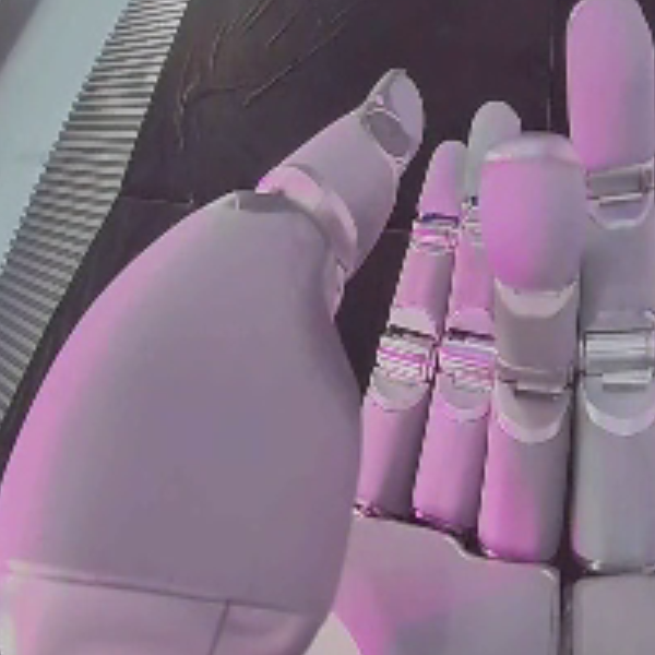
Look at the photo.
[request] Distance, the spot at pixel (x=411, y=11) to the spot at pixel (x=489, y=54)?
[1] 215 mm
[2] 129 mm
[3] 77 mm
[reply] 1
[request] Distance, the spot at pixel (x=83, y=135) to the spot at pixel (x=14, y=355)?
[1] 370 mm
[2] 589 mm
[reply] 2
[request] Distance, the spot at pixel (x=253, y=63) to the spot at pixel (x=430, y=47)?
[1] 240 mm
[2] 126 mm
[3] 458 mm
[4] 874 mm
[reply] 3
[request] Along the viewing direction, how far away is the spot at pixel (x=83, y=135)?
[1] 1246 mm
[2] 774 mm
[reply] 1
